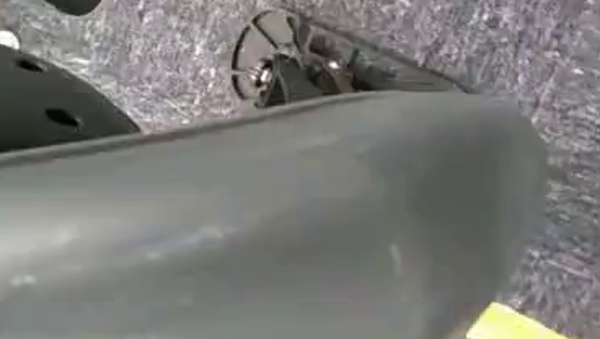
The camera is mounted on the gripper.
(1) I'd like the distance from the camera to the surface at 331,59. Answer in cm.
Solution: 66.6cm from the camera.
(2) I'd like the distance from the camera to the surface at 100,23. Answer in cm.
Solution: 78.1cm from the camera.
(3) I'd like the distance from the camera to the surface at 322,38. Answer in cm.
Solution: 67.5cm from the camera.
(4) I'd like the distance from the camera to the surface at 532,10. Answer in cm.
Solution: 62.0cm from the camera.
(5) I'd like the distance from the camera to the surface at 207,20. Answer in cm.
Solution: 73.0cm from the camera.
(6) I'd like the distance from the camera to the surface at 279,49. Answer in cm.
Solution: 68.6cm from the camera.
